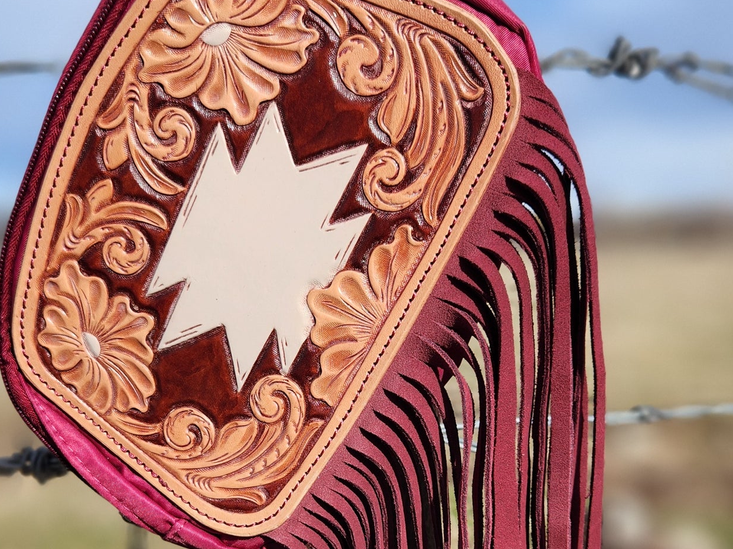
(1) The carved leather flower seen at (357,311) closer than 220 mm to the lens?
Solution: no
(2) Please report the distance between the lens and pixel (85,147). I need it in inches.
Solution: around 20.8 in
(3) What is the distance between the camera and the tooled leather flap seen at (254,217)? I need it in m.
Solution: around 0.528 m
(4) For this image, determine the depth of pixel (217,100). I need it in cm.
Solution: around 52.0 cm
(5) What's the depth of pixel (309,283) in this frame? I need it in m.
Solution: around 0.533 m
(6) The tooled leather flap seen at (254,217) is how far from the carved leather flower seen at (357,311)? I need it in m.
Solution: around 0.050 m
